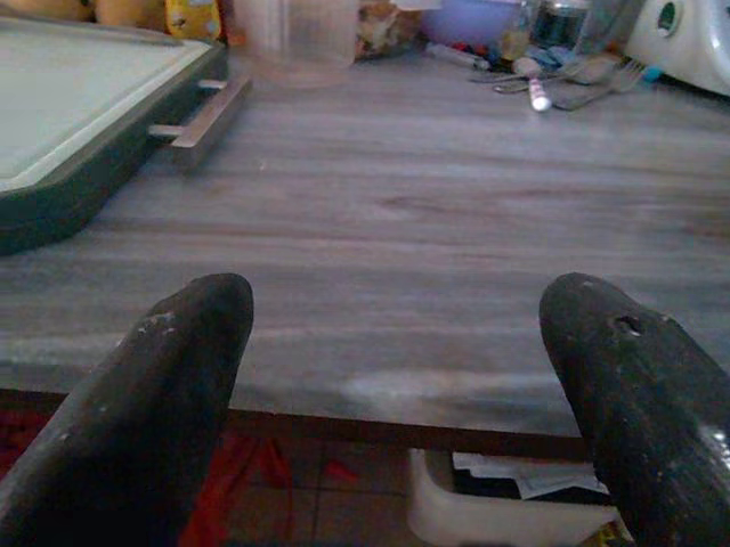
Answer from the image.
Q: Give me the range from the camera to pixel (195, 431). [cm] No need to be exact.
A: 7 cm
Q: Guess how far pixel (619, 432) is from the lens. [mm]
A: 70 mm
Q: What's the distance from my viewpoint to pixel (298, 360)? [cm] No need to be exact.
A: 15 cm
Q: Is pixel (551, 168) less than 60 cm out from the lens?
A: yes
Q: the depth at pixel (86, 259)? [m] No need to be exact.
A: 0.17 m
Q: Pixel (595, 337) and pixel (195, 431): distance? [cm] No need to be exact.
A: 7 cm
